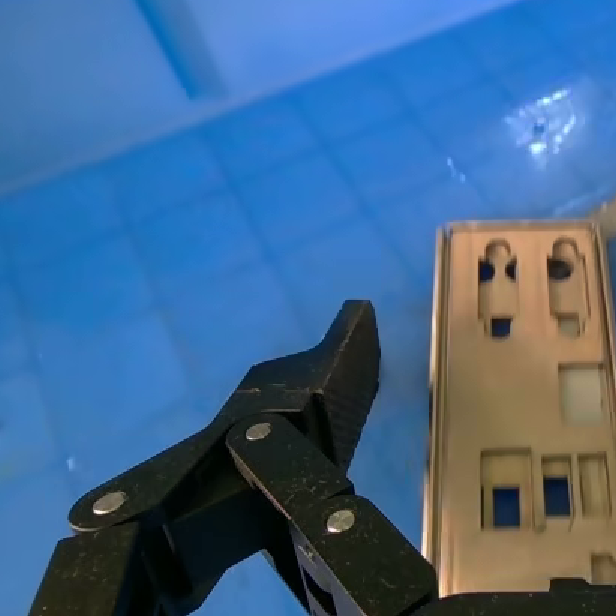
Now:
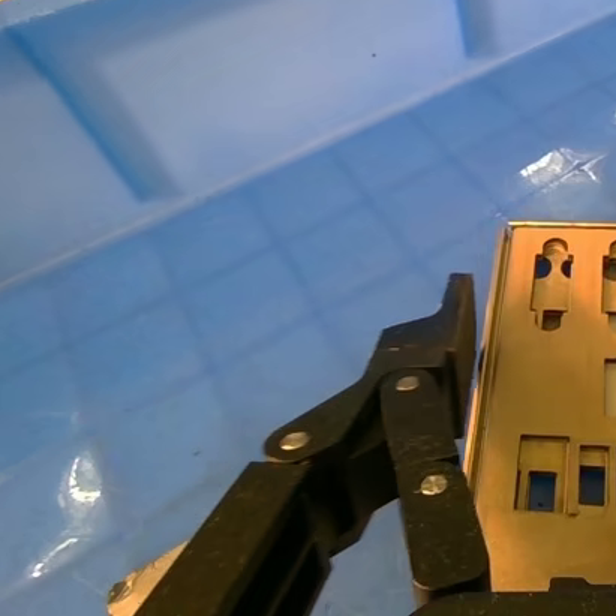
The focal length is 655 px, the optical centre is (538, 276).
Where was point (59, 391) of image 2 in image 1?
[118, 270]
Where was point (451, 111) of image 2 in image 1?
[486, 35]
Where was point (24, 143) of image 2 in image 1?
[88, 28]
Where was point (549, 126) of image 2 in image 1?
[579, 55]
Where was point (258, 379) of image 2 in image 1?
[311, 268]
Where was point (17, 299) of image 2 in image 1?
[68, 184]
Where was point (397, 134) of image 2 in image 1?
[434, 53]
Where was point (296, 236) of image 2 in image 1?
[339, 141]
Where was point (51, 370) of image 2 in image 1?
[108, 251]
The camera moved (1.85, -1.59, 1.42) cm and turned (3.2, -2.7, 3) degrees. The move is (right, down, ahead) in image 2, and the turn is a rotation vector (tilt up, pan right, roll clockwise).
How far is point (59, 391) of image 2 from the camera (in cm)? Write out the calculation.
In image 1: (118, 270)
Lens distortion: too large to triangulate
Depth by eye: about 16.8 cm
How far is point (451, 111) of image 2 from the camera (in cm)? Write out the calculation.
In image 1: (486, 35)
Lens distortion: small
Without the rotation = (486, 35) rotated by (-3.2, 2.7, -3) degrees = (506, 79)
Parallax in x = 506 - 451 = 55 px
Pixels from centre = 506 - 538 = -32 px
Depth = (focal length * move right - pixels from centre * move ahead) / parallax = (655 * 1.85 - (-32) * 1.42) / 55 = (1211.75 - (-45.44)) / 55 = 1257.19 / 55 = 22.9 cm
